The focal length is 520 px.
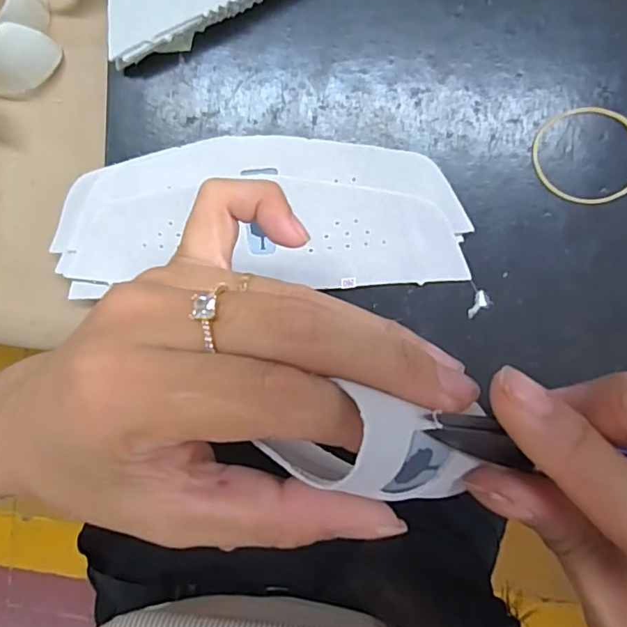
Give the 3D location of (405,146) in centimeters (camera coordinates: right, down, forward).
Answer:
(4.6, -8.6, 26.6)

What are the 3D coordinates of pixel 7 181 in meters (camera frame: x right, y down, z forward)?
(-0.183, -0.079, 0.289)

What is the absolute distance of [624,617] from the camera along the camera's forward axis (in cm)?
14.6

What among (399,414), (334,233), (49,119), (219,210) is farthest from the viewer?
(49,119)

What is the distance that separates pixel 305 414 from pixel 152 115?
211 millimetres

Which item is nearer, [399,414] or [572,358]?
[399,414]

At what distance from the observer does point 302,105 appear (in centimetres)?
26.3

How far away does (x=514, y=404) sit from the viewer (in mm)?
129

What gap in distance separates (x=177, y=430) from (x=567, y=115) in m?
0.246

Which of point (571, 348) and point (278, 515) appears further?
point (571, 348)

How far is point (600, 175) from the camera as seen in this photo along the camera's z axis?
26.8 cm

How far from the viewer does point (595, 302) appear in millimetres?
276

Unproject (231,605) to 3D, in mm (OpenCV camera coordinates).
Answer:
(-53, 180, 341)

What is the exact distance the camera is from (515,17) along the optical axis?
0.840ft

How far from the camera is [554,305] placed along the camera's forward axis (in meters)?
0.278

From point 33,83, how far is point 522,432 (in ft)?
0.964

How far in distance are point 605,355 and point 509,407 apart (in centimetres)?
17.9

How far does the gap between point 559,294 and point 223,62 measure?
20.8cm

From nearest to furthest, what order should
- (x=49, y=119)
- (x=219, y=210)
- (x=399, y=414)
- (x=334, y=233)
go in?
1. (x=399, y=414)
2. (x=219, y=210)
3. (x=334, y=233)
4. (x=49, y=119)

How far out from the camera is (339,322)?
125 millimetres

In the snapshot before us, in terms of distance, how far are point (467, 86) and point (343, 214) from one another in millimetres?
91

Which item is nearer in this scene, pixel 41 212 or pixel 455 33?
pixel 455 33

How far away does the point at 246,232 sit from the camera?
256 millimetres
